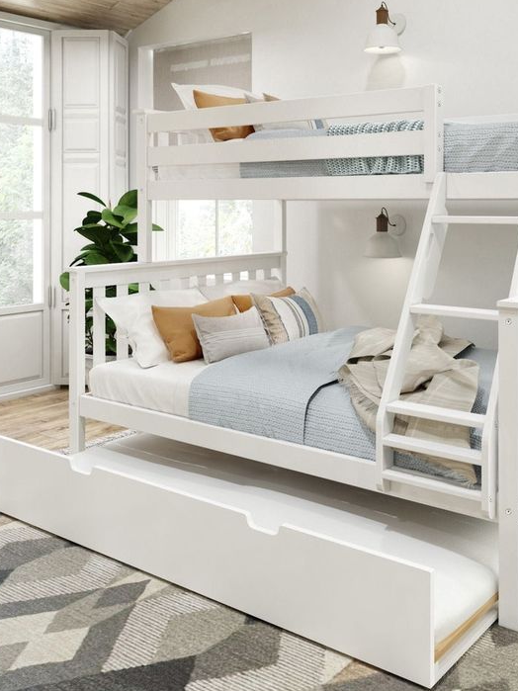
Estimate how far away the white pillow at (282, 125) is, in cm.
310.7
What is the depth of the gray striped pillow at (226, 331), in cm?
312.1
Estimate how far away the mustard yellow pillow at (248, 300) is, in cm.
340.4
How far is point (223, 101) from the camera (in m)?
3.31
